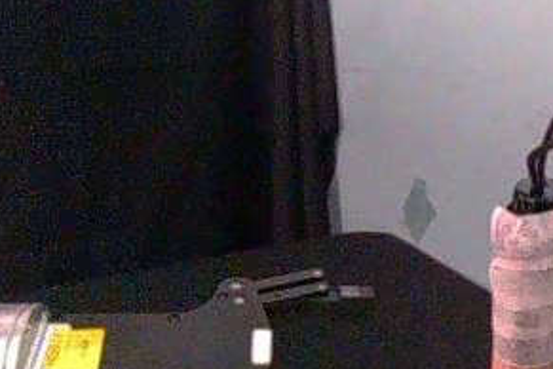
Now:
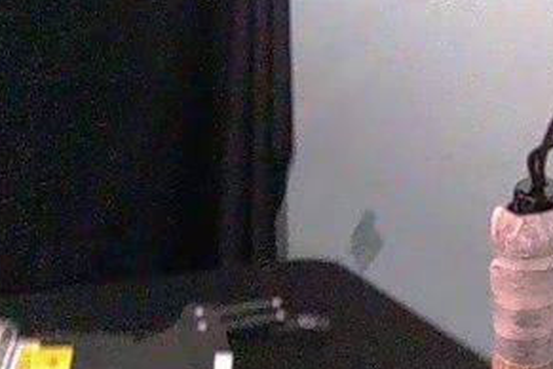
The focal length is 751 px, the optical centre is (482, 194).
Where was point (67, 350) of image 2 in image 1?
[99, 332]
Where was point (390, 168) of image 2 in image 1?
[438, 133]
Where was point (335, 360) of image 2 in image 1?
[390, 335]
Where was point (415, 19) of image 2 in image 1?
out of view
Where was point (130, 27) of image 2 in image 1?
[166, 6]
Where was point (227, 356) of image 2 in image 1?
[265, 332]
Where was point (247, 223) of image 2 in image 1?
[299, 200]
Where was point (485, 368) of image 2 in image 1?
hidden
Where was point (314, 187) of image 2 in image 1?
[363, 159]
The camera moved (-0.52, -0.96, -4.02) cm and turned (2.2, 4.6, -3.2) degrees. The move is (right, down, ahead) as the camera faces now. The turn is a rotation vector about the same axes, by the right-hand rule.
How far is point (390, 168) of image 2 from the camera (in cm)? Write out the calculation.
Same point in image 1: (438, 133)
Lens distortion: small
Without the rotation = (438, 133) rotated by (-2.2, -4.6, 3.2) degrees = (380, 158)
Disparity in x = 380 - 390 = -10 px
Pixels from centre = 380 - 482 = -102 px
Depth = (focal length × move right - pixels from centre × move ahead) / disparity = (751 × (-0.52) - (-102) × (-4.02)) / (-10) = (-390.52 - 410.04) / (-10) = -800.56 / (-10) = 80.1 cm
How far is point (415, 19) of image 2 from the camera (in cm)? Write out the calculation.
Same point in image 1: out of view, so can't triangulate
Depth by eye ≈ 74.3 cm
